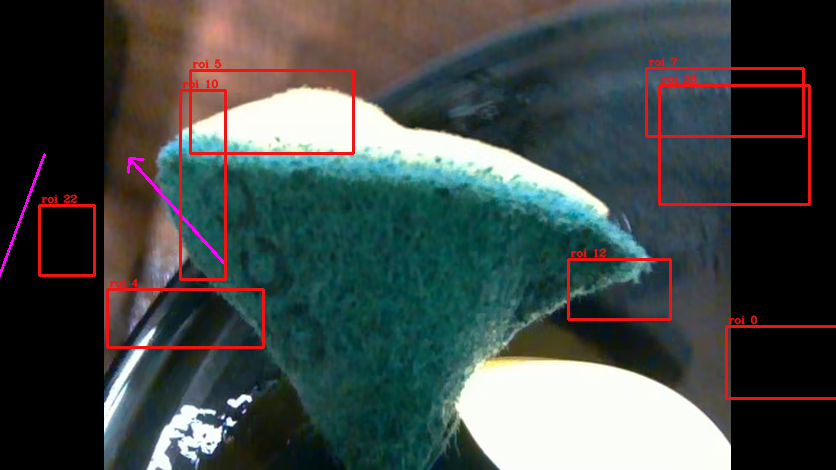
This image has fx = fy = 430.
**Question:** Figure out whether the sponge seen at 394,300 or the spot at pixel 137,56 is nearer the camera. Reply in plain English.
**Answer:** When the spot at pixel 137,56 and the sponge seen at 394,300 are compared by distance to the camera, the closer is the sponge seen at 394,300.

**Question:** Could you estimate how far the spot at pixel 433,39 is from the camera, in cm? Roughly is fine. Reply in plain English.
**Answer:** The spot at pixel 433,39 sits 11 cm from the camera.

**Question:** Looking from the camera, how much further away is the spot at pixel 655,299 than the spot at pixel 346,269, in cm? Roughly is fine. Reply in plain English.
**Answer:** The additional distance from the camera to the spot at pixel 655,299, beyond the spot at pixel 346,269, is 9 cm.

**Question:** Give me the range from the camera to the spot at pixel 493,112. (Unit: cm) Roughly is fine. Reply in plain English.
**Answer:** Along the camera's viewing axis, the spot at pixel 493,112 is 11 cm out.

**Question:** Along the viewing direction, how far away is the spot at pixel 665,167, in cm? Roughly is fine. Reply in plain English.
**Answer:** In this image, the depth of the spot at pixel 665,167 is roughly 13 cm.

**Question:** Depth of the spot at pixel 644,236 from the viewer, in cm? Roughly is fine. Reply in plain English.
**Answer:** The spot at pixel 644,236 lies at roughly 14 cm from the camera.

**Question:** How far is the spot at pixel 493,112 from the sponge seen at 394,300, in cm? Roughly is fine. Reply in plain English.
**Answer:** The real-world distance between the spot at pixel 493,112 and the sponge seen at 394,300 is approximately 7 cm.

